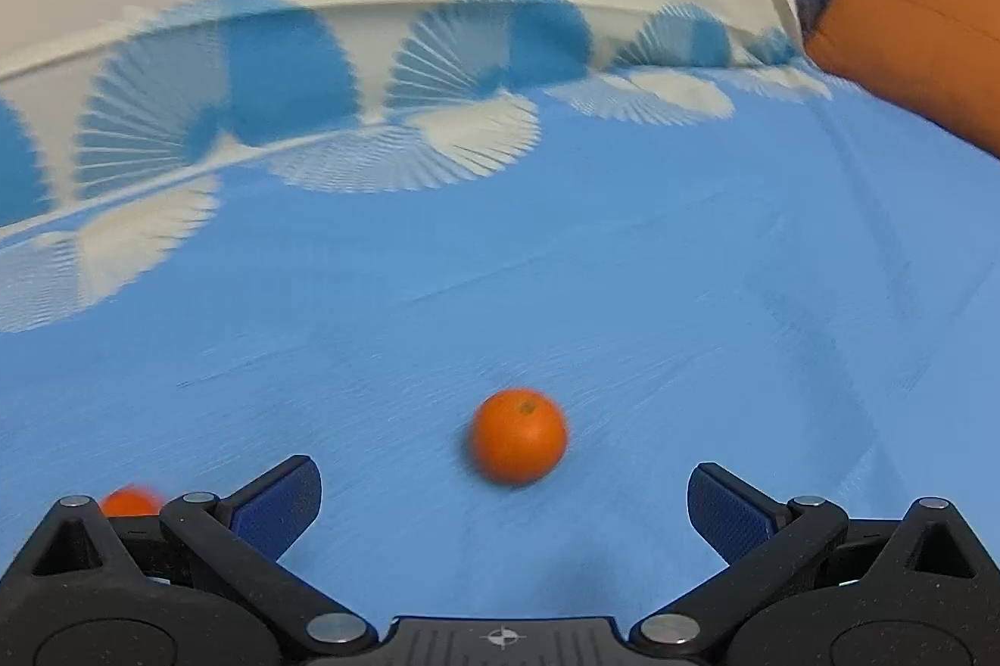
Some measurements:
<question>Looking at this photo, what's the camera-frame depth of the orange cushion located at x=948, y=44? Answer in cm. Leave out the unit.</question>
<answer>66</answer>
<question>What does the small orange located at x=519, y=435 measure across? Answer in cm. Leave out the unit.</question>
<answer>4</answer>
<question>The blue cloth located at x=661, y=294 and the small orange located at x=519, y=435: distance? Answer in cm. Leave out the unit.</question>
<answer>15</answer>
